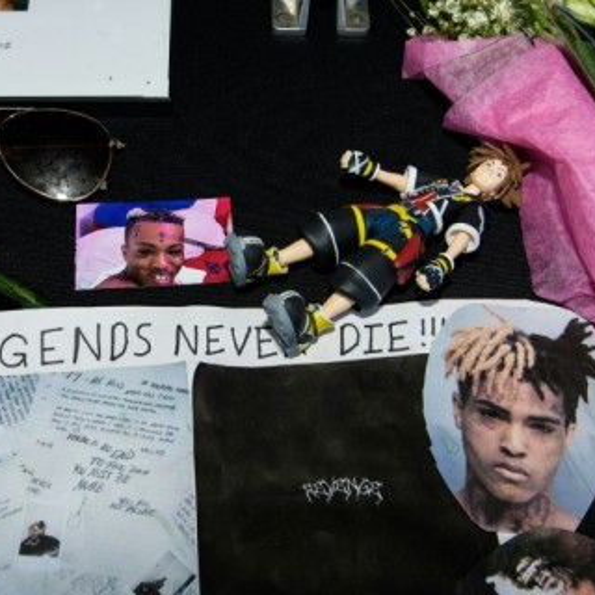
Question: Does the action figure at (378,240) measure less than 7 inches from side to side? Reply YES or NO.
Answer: YES

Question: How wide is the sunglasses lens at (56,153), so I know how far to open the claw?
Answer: About 2.4 inches.

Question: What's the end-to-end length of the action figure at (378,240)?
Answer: About 5.9 inches.

